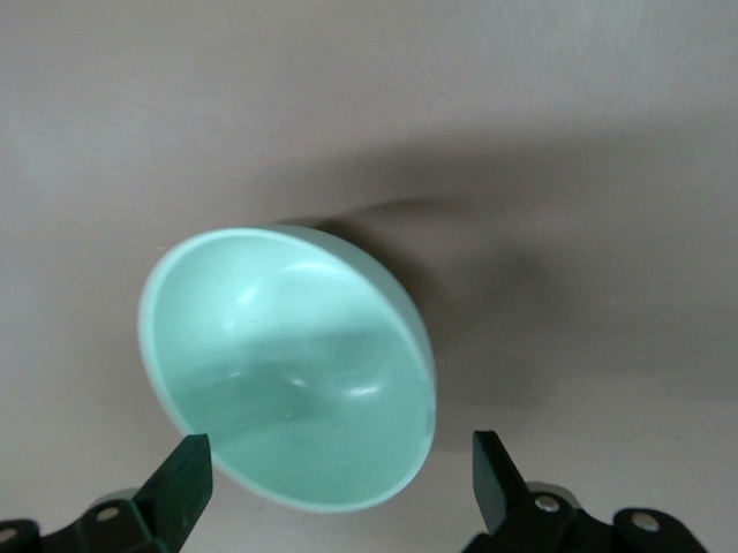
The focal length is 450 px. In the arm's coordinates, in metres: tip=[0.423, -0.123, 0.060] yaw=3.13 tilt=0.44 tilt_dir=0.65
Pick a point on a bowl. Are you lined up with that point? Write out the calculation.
Bowl: pixel (293, 366)
Going straight down, the gripper lands at: (394, 353)
Offset right in the picture: about -0.055 m
Offset up in the picture: about -0.017 m
Picture right, in the arm's axes = (cos(yaw), sin(yaw)) = (cos(3.13), sin(3.13)) = (-1.000, 0.012)
Picture up, in the arm's axes = (-sin(yaw), cos(yaw)) = (-0.012, -1.000)
Move = offset right * picture right + offset up * picture up = -0.055 * (-1.000, 0.012) + (-0.017) * (-0.012, -1.000) = (0.055, 0.016) m
Goal = tip + move = (0.423, -0.123) + (0.055, 0.016) = (0.478, -0.107) m
Distance to move = sqrt(0.055^2 + 0.016^2) = 0.057 m
Lined up (within 0.02 m)? 0.057 >= 0.02, so no
